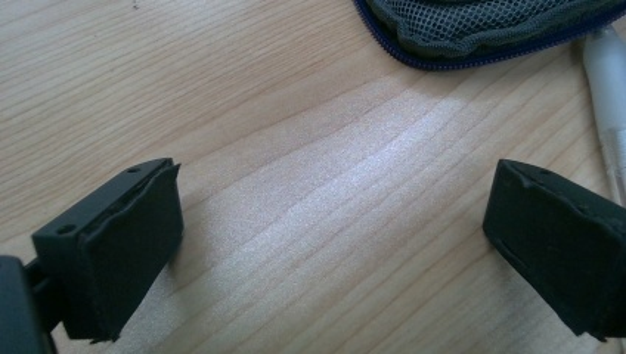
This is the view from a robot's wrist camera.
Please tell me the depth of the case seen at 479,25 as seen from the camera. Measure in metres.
0.109
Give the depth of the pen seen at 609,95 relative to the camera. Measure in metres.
0.109
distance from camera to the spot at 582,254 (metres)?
0.060
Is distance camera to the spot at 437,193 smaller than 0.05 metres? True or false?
false
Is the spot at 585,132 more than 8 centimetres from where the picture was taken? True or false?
true
